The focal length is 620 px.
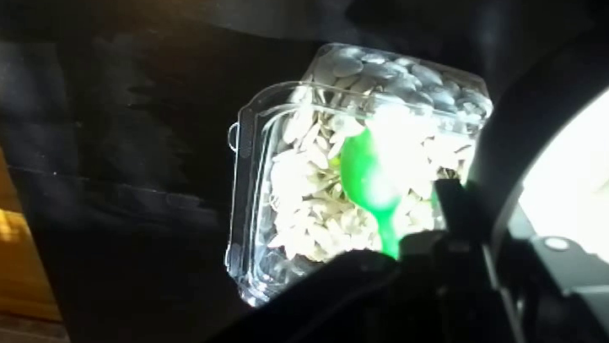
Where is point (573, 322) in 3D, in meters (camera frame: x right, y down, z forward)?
(0.046, 0.026, 0.102)

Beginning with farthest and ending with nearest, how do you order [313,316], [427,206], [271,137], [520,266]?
[427,206]
[271,137]
[520,266]
[313,316]

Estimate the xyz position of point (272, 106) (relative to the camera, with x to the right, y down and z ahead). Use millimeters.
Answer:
(-14, -29, 279)

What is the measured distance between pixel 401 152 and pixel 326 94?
0.150 ft

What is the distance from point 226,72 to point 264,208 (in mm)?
78

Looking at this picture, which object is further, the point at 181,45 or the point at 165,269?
the point at 165,269

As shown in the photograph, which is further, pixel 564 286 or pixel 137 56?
pixel 137 56

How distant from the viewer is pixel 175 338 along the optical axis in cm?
59.9

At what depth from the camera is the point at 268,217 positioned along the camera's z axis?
0.357m

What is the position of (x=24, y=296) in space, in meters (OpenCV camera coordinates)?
(-0.964, 0.429, 2.272)

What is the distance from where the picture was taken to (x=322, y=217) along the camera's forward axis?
37.7cm

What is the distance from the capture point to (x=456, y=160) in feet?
0.969

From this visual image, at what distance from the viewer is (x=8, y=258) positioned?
6.839ft

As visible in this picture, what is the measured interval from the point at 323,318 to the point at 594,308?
4.4 cm

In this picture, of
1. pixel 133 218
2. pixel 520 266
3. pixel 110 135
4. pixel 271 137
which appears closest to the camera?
pixel 520 266

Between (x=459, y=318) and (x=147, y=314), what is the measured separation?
1.682 ft

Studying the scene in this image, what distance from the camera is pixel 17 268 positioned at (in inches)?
83.78

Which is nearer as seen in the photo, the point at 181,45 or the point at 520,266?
the point at 520,266

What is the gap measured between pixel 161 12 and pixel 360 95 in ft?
0.385

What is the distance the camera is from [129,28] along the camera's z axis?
33.6 centimetres

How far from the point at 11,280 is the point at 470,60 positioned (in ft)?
7.245

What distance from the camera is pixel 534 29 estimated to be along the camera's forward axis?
0.298m

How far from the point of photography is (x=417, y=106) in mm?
280
